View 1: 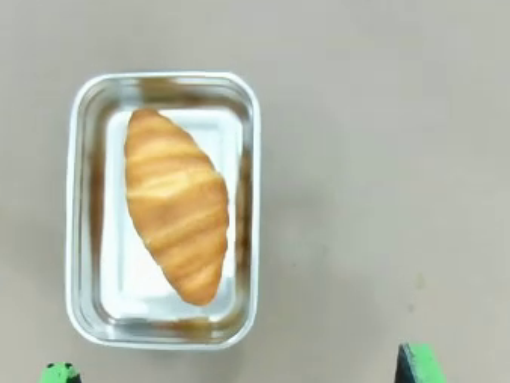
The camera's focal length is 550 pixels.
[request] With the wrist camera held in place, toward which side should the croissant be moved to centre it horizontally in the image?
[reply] right
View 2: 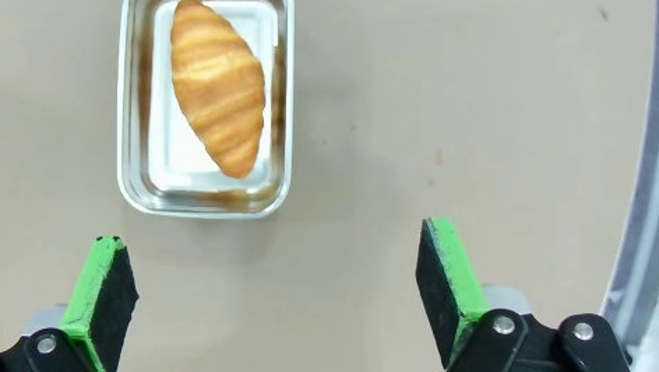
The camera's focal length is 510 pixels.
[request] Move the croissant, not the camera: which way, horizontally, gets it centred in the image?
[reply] right
